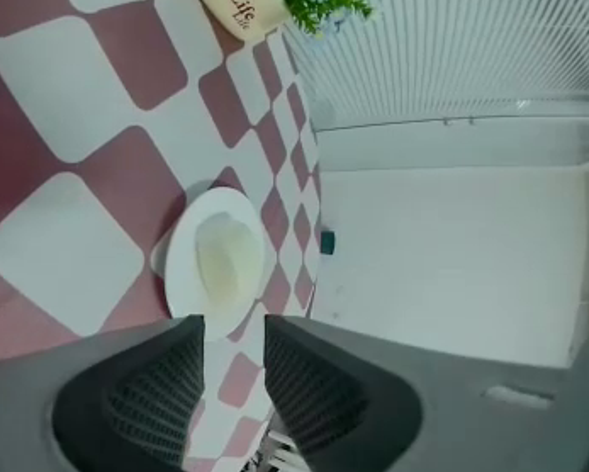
As for pixel <415, 231> and pixel <231, 189>, the farther away is pixel <415, 231>.
As for pixel <34, 73> and pixel <472, 197>, the farther away is pixel <472, 197>.
As for pixel <421, 250> and pixel <343, 148>, the farther away is pixel <421, 250>.
The estimated depth of pixel <425, 191> from the camera is 2.07 m.
The distance from pixel <231, 189> to pixel <34, 73> is 0.19 m.
Taking depth into account, pixel <425, 191> and pixel <415, 231> are 0.35 m apart.
